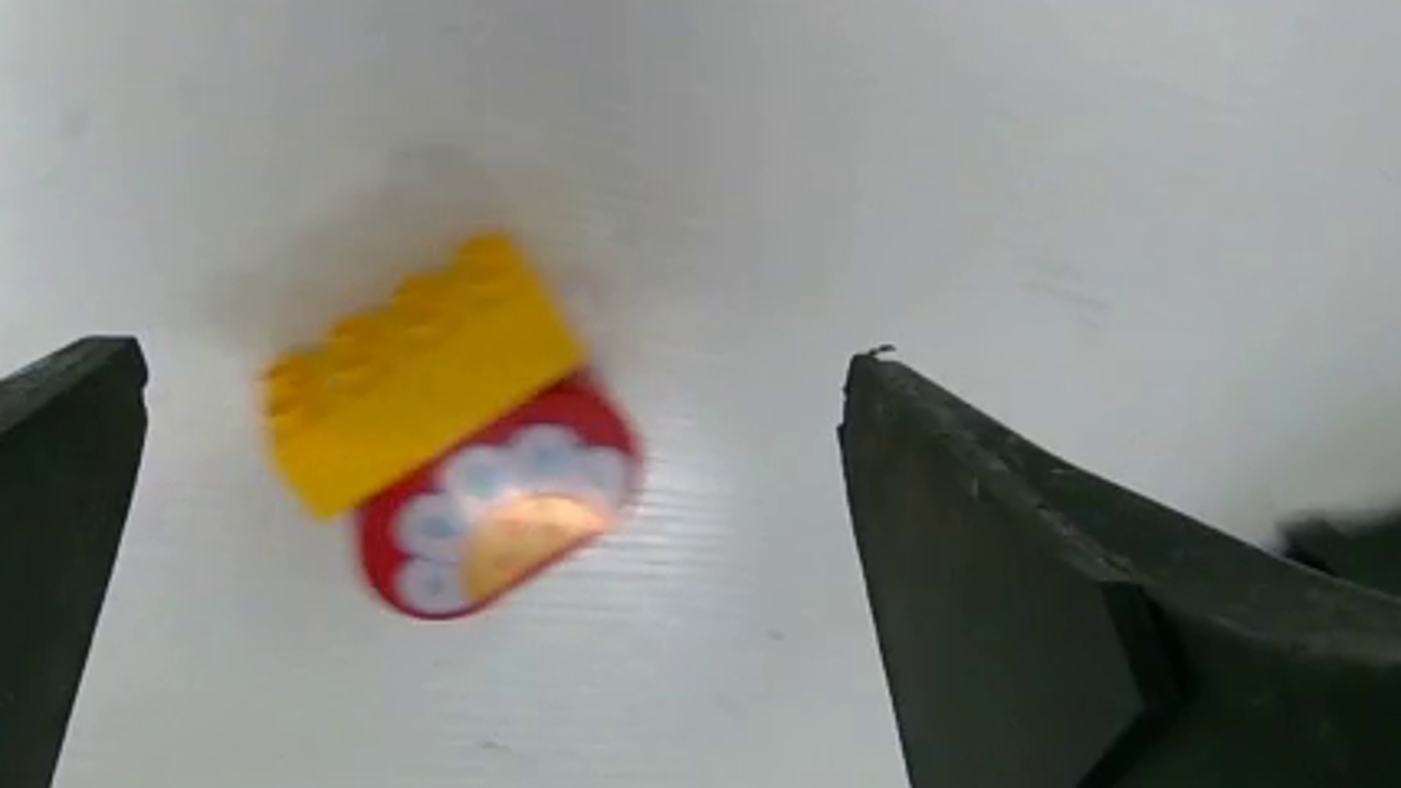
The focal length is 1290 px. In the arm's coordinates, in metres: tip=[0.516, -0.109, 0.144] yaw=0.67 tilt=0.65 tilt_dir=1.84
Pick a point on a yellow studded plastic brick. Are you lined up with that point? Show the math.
Yellow studded plastic brick: pixel (467, 336)
Going straight down, the gripper lands at: (337, 143)
Error right in the picture: about 0.022 m
Error up in the picture: about -0.035 m
Picture right, in the arm's axes = (cos(yaw), sin(yaw)) = (cos(0.67), sin(0.67)) = (0.784, 0.621)
Picture up, in the arm's axes = (-sin(yaw), cos(yaw)) = (-0.621, 0.784)
Move = error right * picture right + error up * picture up = 0.022 * (0.784, 0.621) + (-0.035) * (-0.621, 0.784) = (0.039, -0.014) m
Target = tip + move = (0.516, -0.109) + (0.039, -0.014) = (0.555, -0.123) m
Distance to move = sqrt(0.039^2 + (-0.014)^2) = 0.041 m
Lined up (within 0.02 m)? 0.041 >= 0.02, so no
